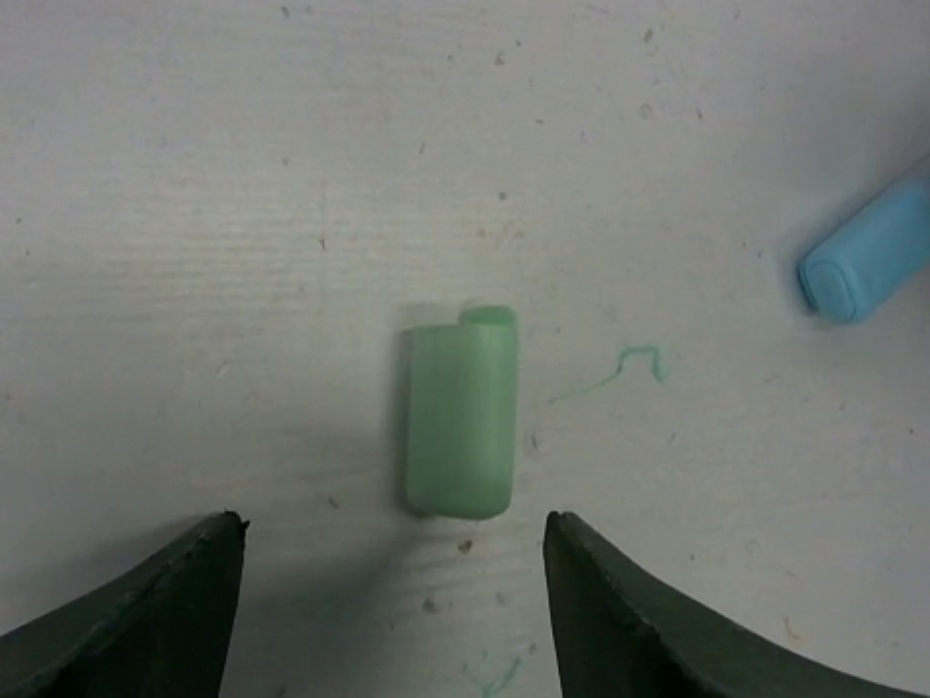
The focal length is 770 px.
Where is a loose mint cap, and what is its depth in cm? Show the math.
Pixel: (459, 417)
Opposite edges: (458, 317), (458, 518)
Size in the image = 518 - 317 = 201 px
Real size ~ 4.1 cm
Distance = focal length * real size / size in the image = 770 * 4.1 / 201 = 15.7 cm
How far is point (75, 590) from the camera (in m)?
0.142
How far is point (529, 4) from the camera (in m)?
0.177
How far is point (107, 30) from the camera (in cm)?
14.1
